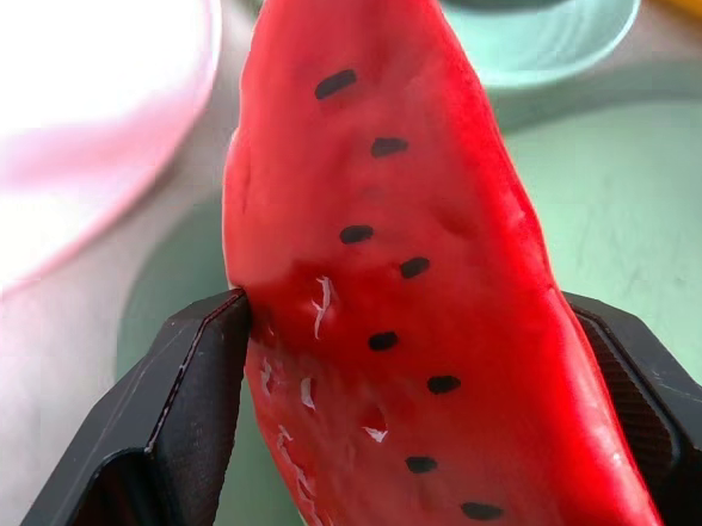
Question: Work out how far the surface at (219, 382) is from the surface at (326, 305).
Answer: Estimated: 2.4 centimeters.

Question: Which is farther from the spot the photo was taken from, the surface at (259, 129) or the surface at (14, 267)?
Answer: The surface at (14, 267) is deeper.

Question: Let me know the depth of the surface at (219, 382).
Answer: About 8.2 centimeters from the camera.

Question: i need the depth for the surface at (326, 305)
Answer: It's roughly 7.9 centimeters from the lens.

Question: Tell me the distance from the viewpoint to the surface at (659, 489).
Answer: Somewhere near 6.2 centimeters.

Question: Between the surface at (659, 489) and the surface at (259, 129), how far is it?
Answer: That's roughly 8.2 centimeters.

